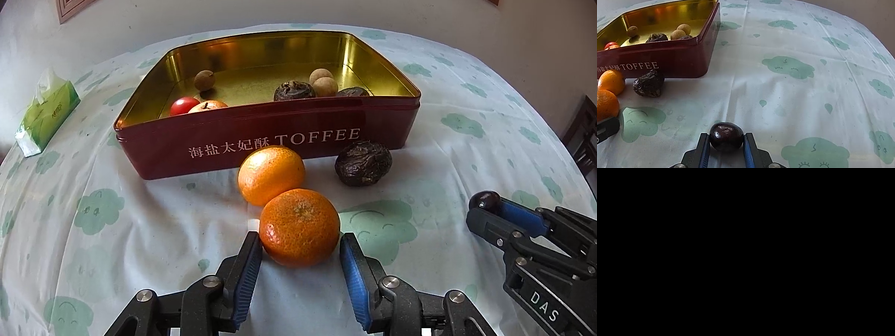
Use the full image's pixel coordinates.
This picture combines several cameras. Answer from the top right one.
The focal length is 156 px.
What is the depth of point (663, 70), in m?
0.177
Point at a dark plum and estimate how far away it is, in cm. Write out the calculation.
Position in the image: (726, 137)
Edges: (709, 137), (743, 137)
Apparent span = 743 - 709 = 34 px
Physical span ~ 2.6 cm
Distance = focal length * physical span / apparent span = 156 * 2.6 / 34 = 11.9 cm
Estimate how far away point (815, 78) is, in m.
0.179
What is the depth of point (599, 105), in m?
0.126
